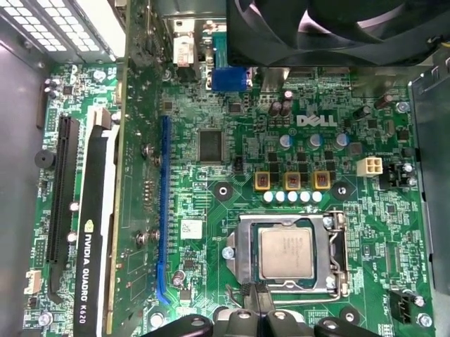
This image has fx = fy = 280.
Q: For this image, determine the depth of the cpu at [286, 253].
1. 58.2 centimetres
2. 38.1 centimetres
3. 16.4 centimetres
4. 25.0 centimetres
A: 3.
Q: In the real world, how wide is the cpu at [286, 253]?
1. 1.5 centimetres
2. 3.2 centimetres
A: 2.
